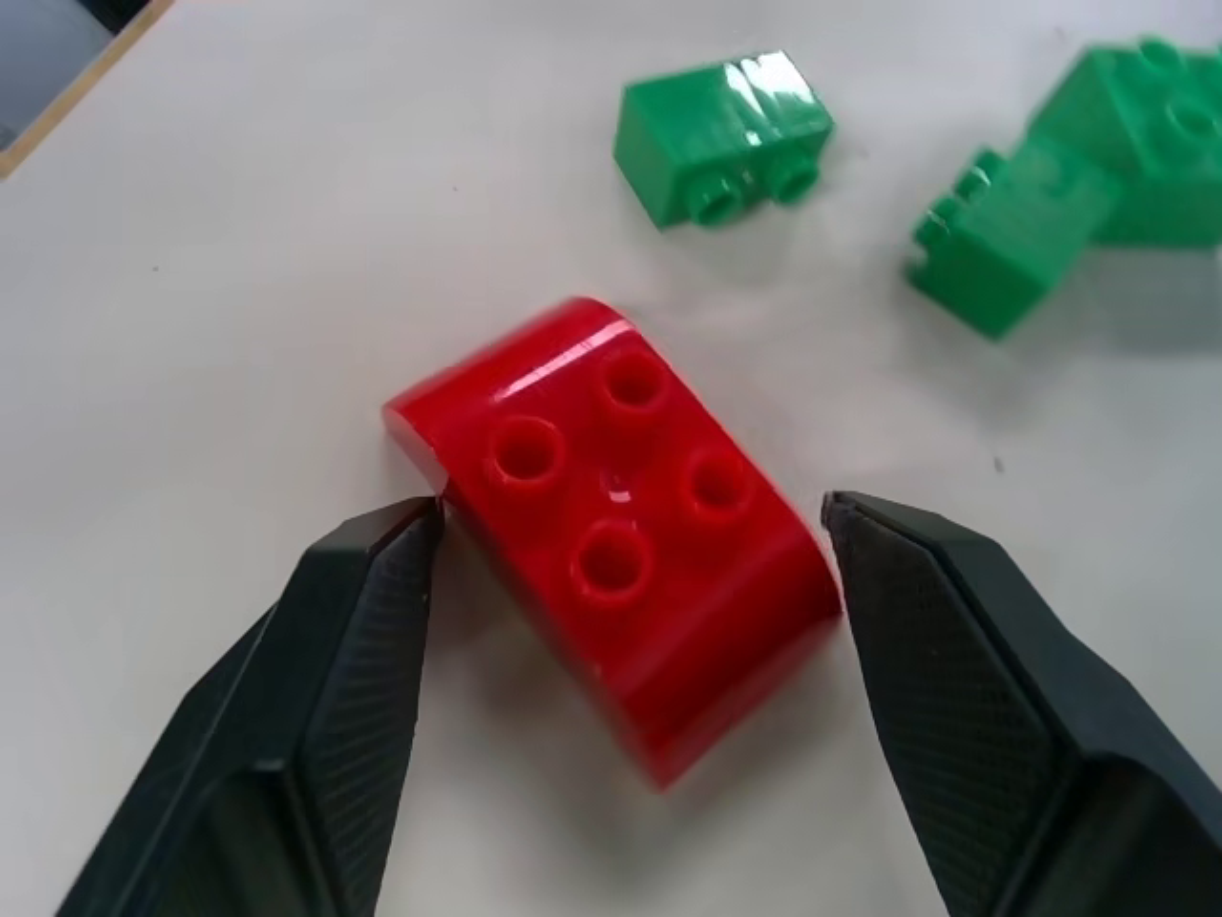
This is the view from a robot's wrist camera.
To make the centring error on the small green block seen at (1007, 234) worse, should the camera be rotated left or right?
left
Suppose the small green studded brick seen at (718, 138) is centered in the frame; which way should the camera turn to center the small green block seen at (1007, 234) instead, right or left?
right
